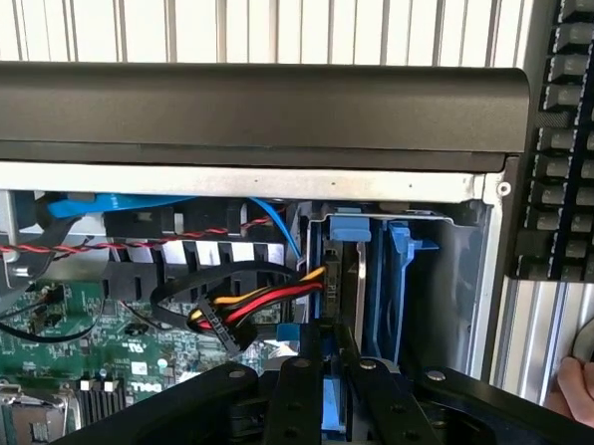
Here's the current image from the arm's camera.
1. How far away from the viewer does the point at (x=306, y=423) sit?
Roughly 7 cm.
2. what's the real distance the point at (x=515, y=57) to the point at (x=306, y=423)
32 cm or so.
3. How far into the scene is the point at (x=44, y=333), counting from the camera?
Close to 33 cm.
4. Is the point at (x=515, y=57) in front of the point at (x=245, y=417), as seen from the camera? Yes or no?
No
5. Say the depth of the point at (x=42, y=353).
34 cm or so.
